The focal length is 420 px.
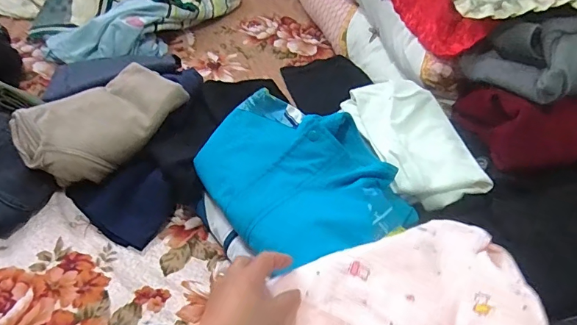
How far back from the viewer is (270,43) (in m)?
1.09

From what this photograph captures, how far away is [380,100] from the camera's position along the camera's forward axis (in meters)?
0.71

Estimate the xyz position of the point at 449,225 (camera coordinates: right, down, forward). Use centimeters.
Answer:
(20.6, 8.1, 53.3)

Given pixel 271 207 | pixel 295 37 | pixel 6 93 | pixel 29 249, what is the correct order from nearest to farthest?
pixel 271 207
pixel 29 249
pixel 6 93
pixel 295 37

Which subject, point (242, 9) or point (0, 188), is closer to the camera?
point (0, 188)

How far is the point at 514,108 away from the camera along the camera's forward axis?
26.83 inches

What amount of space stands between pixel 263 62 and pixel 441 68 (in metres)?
0.44

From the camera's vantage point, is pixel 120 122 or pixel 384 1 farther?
pixel 384 1

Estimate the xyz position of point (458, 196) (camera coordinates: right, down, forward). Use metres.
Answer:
(0.254, 0.051, 0.622)

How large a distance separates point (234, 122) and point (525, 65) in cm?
48.5

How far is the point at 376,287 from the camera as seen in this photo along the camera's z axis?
17.40 inches

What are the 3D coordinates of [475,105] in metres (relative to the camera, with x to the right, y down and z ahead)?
(0.330, -0.100, 0.732)

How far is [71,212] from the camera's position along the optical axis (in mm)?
664

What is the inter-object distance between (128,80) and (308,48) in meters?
0.48

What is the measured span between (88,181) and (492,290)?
613 mm

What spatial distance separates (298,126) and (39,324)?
43.1cm

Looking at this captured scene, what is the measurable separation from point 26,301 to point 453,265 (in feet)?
1.77

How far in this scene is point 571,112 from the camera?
690mm

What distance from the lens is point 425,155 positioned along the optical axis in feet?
2.09

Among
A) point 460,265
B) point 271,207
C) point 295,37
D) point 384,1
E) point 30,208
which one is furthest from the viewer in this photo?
point 295,37

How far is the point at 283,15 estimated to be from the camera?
47.26 inches

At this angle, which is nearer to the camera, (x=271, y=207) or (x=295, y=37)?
(x=271, y=207)

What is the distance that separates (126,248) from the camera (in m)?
0.63
